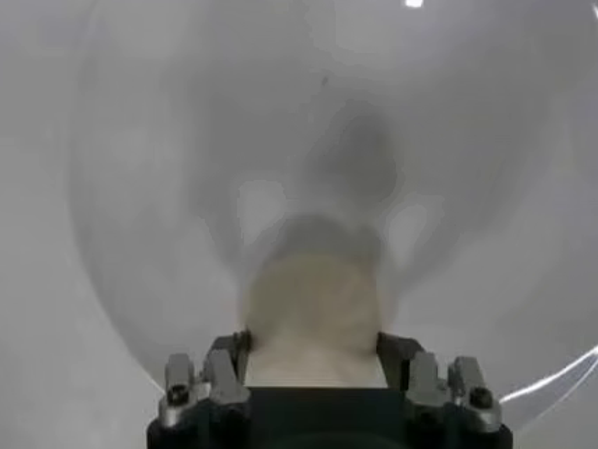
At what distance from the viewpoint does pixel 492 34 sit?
0.24 m

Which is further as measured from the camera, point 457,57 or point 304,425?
point 457,57

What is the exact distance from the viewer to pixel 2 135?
24.7 cm

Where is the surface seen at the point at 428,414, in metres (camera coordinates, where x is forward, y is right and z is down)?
(0.146, 0.042, 0.062)

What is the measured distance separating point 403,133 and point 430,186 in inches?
1.28

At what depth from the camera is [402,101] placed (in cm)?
24.9

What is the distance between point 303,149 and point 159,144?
0.08 metres

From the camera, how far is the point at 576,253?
25.5 centimetres

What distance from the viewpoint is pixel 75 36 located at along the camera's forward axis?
0.802ft

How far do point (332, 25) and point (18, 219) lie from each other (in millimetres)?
202

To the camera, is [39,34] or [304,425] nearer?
[304,425]

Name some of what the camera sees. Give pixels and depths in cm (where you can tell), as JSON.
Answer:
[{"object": "plate", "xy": [190, 145], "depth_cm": 24.6}, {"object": "creamy bun", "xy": [312, 306]}]

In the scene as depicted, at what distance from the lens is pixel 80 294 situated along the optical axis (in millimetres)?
254

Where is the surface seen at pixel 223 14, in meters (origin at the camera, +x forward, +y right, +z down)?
(0.238, -0.039, -0.108)

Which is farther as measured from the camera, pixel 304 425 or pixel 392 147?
pixel 392 147

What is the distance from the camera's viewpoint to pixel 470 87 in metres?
0.25

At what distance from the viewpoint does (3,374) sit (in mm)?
256

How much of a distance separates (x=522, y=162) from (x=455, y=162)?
3.7cm
